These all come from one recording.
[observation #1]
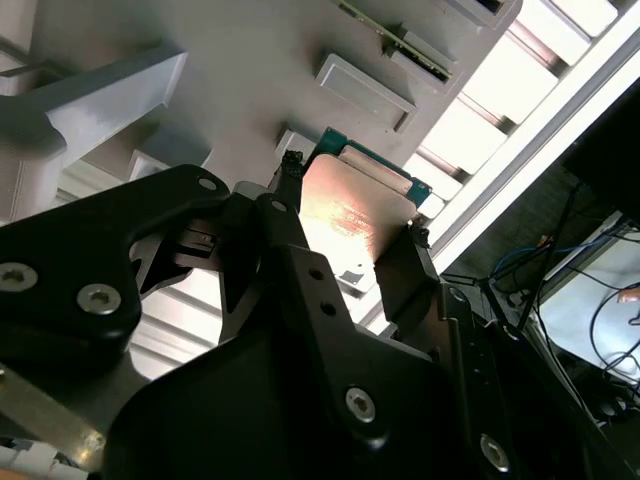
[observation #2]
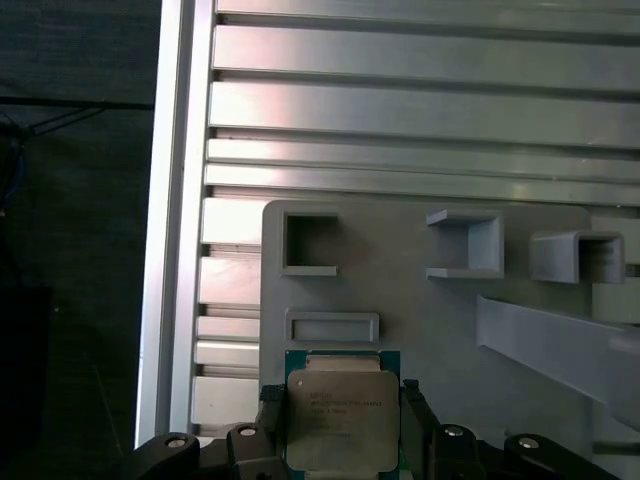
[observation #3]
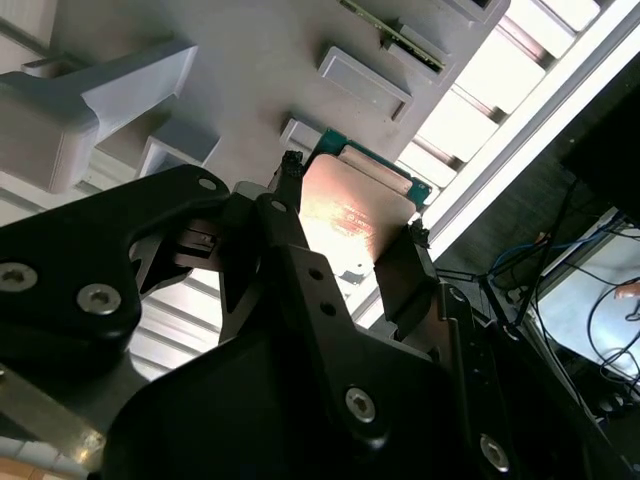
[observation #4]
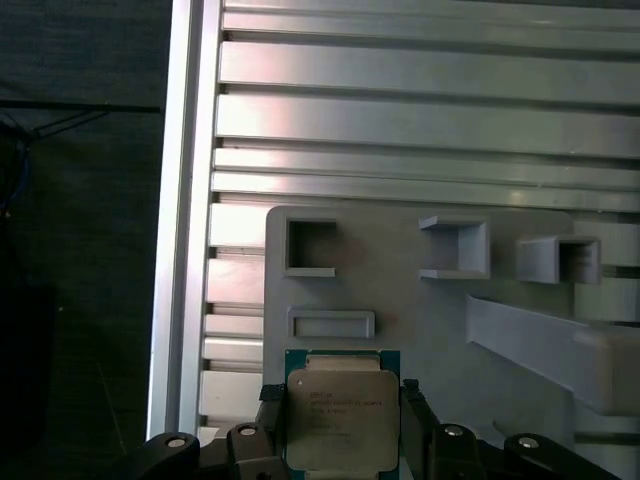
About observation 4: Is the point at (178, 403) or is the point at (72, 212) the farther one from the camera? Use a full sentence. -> Of the point at (178, 403) and the point at (72, 212), the one farther from the camera is the point at (72, 212).
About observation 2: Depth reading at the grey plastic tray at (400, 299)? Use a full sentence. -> Measured from the camera, the grey plastic tray at (400, 299) is 25.7 cm away.
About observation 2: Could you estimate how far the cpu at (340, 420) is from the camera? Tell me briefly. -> The camera depth at the cpu at (340, 420) is 14.8 cm.
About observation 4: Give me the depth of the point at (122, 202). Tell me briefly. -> The depth of the point at (122, 202) is 114.5 cm.
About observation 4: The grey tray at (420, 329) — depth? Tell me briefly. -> The depth of the grey tray at (420, 329) is 27.5 cm.
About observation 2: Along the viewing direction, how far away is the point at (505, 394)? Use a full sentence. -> The point at (505, 394) appears at a camera distance of 25.6 cm.
